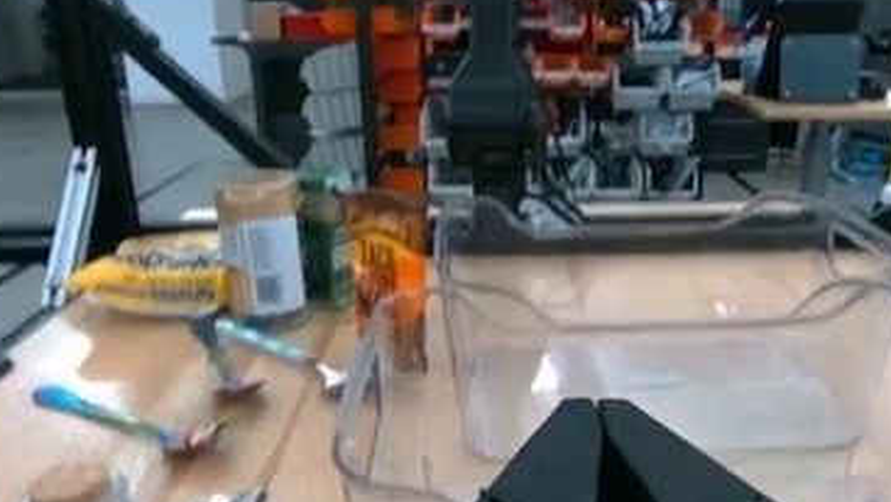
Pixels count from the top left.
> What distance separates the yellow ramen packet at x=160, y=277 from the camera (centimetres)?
It's 60.0 centimetres away.
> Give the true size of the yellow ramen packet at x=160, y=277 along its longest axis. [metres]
Approximately 0.116 metres.
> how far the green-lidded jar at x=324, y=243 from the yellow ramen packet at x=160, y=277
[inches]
Somewhere around 5.0 inches.
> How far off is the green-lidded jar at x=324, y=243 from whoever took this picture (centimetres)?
About 60.8 centimetres.
